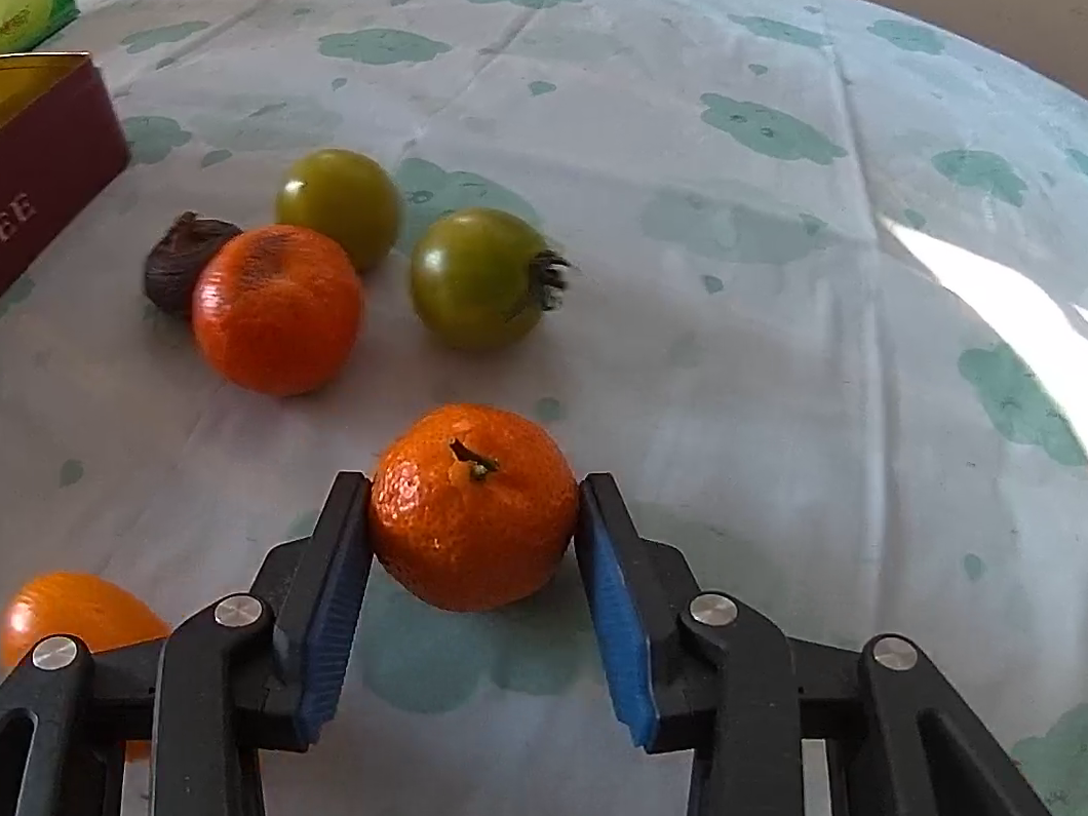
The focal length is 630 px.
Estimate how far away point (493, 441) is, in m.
0.106
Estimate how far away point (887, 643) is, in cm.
6.4
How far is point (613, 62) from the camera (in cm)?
27.3
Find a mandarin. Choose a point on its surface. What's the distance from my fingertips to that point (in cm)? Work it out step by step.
Where the fingertips would meet: pixel (477, 503), depth ≈ 12.9 cm
Mandarin: pixel (473, 504), depth ≈ 9.9 cm
Forward = object depth − fingertip depth = 9.9 − 12.9 = -3.0 cm
Right of the fingertips ≈ -0.1 cm
Down from the fingertips ≈ -0.8 cm
Distance = √(forward² + right² + down²) = √((-3.0)² + (-0.1)² + (-0.8)²) = 3.1 cm
